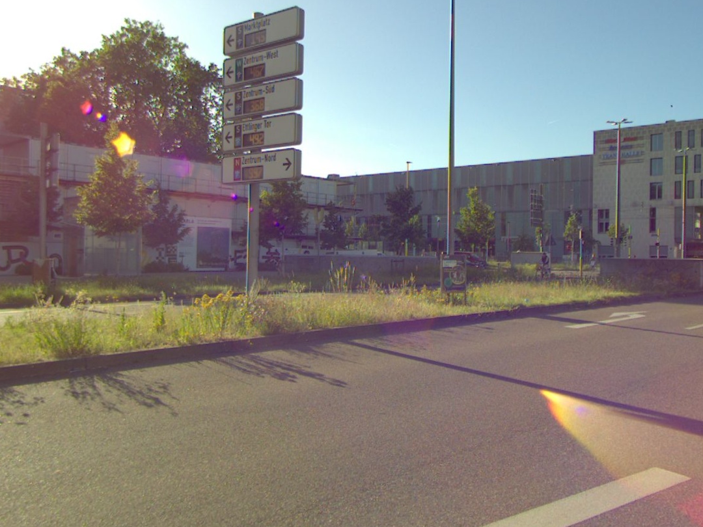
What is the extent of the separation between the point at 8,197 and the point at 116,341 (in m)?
42.1

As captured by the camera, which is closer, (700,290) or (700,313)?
(700,313)

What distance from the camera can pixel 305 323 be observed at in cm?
1004

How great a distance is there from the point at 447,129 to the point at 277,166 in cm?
642

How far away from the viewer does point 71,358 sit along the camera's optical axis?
274 inches

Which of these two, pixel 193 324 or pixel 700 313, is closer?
pixel 193 324

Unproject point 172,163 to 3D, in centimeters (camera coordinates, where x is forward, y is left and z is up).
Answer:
(4957, 1412, 754)

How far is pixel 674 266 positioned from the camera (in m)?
24.9

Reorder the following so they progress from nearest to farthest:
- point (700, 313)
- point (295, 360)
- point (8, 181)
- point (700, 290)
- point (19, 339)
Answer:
point (295, 360)
point (19, 339)
point (700, 313)
point (700, 290)
point (8, 181)

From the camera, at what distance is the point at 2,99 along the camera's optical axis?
212 ft

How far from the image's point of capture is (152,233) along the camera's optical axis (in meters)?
44.6

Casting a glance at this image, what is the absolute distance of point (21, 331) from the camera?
28.4 ft

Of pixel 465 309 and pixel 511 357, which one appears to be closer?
pixel 511 357

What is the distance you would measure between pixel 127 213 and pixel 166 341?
1856 centimetres

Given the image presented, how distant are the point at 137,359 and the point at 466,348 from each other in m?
4.33

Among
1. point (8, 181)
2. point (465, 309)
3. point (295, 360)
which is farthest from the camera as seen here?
point (8, 181)

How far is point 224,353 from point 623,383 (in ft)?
15.1

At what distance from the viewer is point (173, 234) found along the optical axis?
4515 centimetres

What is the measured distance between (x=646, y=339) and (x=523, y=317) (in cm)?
267

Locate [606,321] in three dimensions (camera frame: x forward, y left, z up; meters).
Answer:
(12.48, -4.85, -1.05)

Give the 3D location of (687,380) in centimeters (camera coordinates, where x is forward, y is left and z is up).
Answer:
(736, -374, -125)

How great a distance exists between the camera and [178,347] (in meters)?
7.96

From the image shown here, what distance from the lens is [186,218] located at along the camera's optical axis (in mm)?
48717
